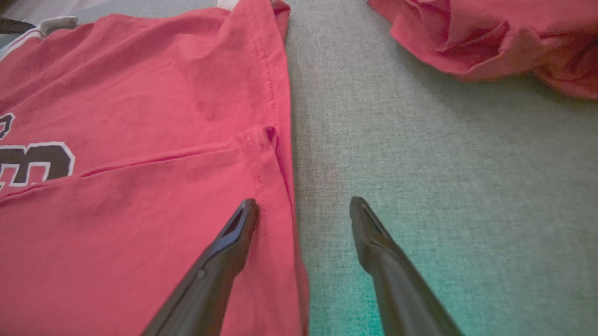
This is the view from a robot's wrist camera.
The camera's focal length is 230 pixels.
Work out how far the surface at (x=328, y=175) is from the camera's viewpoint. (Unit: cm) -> 11.8 cm
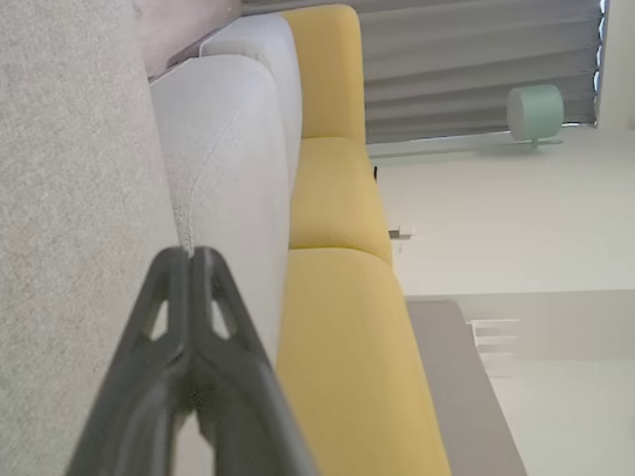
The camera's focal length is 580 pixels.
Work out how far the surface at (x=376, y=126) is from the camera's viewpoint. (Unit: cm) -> 378.0 cm
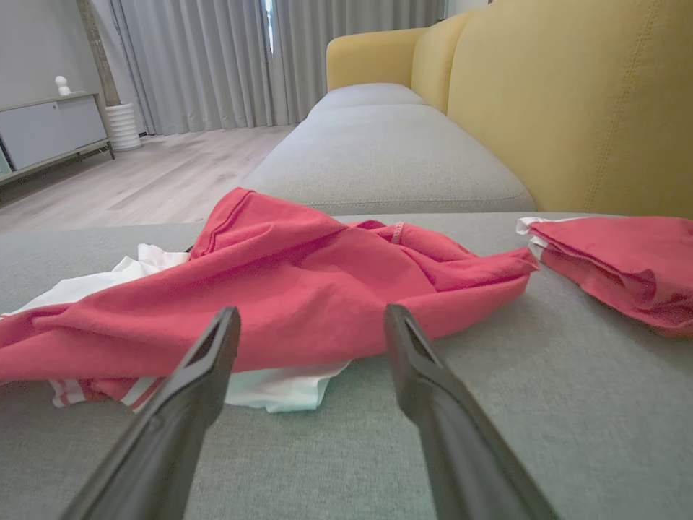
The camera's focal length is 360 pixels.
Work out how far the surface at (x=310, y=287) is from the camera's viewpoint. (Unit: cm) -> 19.8 cm
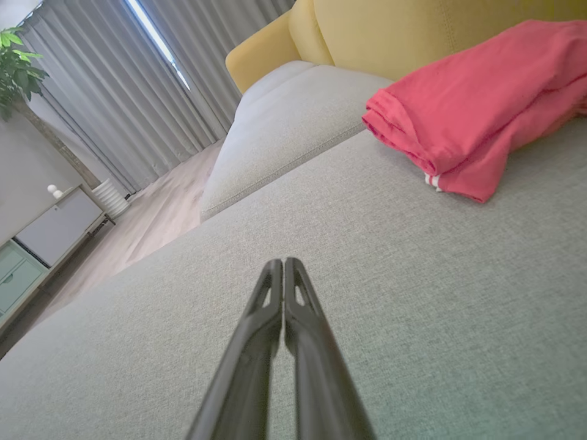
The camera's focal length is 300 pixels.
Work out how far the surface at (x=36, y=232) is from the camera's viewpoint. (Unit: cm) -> 210.6 cm
